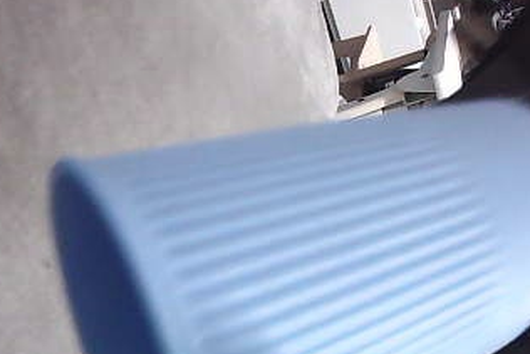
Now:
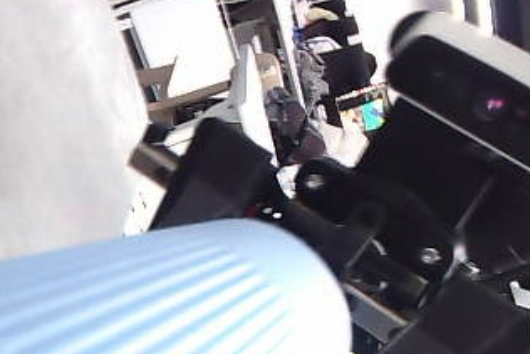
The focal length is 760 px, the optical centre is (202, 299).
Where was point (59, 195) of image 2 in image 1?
hidden
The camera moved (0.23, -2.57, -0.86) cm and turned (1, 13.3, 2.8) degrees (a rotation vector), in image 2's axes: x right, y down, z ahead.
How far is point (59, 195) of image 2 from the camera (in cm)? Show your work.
In image 1: hidden, so can't triangulate
Depth: about 54.7 cm
